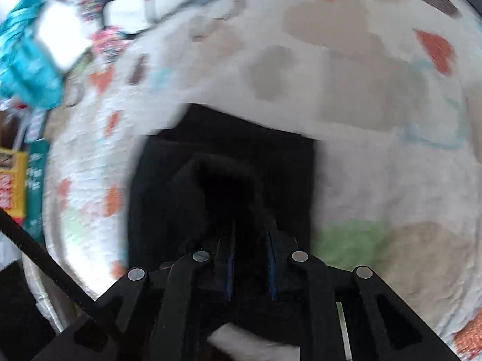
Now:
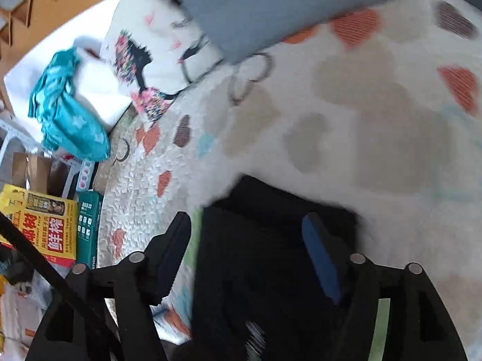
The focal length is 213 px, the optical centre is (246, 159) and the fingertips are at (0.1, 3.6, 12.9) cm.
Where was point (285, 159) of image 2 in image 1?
[245, 88]
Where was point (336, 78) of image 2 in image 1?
[308, 20]
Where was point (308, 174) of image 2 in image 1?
[269, 102]
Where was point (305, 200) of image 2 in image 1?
[262, 127]
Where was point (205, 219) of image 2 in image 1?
[146, 148]
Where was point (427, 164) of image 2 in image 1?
[397, 107]
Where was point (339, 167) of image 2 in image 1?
[303, 98]
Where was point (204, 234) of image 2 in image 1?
[143, 164]
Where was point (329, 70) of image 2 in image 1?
[302, 13]
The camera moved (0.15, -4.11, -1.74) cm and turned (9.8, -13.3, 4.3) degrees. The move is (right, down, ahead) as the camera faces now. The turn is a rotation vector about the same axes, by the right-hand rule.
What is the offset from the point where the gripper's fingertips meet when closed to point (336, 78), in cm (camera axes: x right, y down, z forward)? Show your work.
In image 1: (308, 20)
Lens distortion: too large to triangulate
Depth ≈ 23.9 cm
Right of the camera ≈ 11.5 cm
Down from the camera ≈ -10.4 cm
Offset = (right, down, depth) - fingertips = (11.5, -10.4, 23.9) - (0.1, 3.6, 12.9) = (11.4, -14.0, 11.0) cm
Between the fingers? no
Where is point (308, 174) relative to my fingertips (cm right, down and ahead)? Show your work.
In image 1: (269, 102)
Lens distortion: small
Corrected for the turn = (269, 102) rotated by (-9.8, 13.3, -4.3) degrees = (317, 134)
Disparity in y = 134 - 174 = -40 px
Pixels from centre = 134 - 159 = -25 px
Depth = (focal length · move down - pixels from centre · move ahead) / disparity = (213 · (-4.11) - (-25) · (-1.74)) / (-40) = (-875.43 - 43.5) / (-40) = -918.93 / (-40) = 23.0 cm
Right of the camera ≈ 7.0 cm
Down from the camera ≈ 1.6 cm
Offset = (right, down, depth) - fingertips = (7.0, 1.6, 23.0) - (0.1, 3.6, 12.9) = (6.9, -2.0, 10.1) cm
Between the fingers? no
